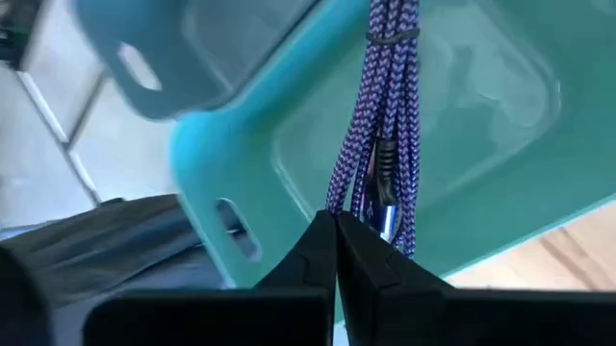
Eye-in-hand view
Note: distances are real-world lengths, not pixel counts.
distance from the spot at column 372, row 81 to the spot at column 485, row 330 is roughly 8.2 centimeters
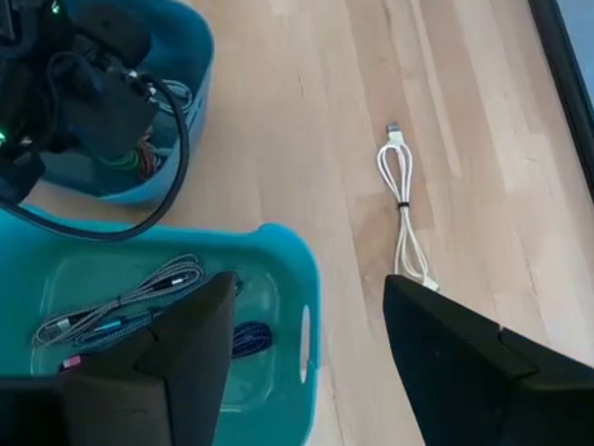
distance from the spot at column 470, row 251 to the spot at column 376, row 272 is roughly 10.9 centimeters
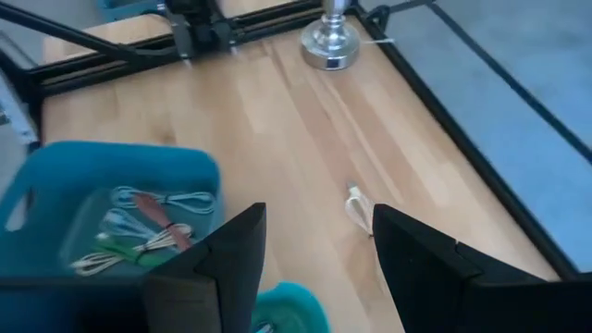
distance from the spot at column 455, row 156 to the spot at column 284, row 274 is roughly 36.6 centimeters
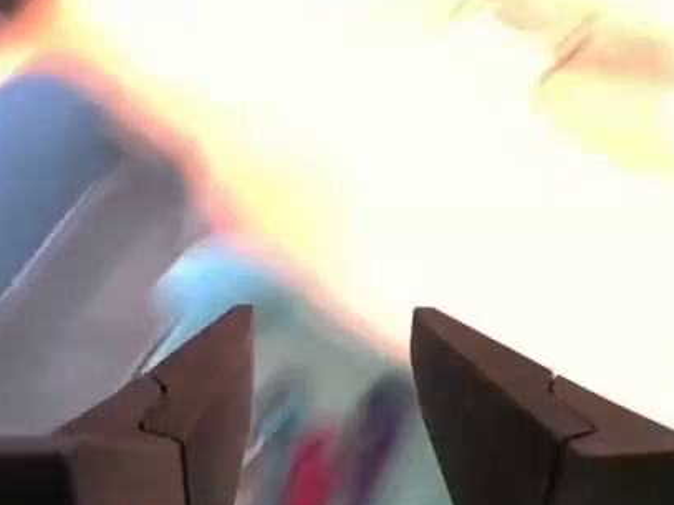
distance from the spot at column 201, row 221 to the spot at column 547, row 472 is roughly 36.5 centimeters
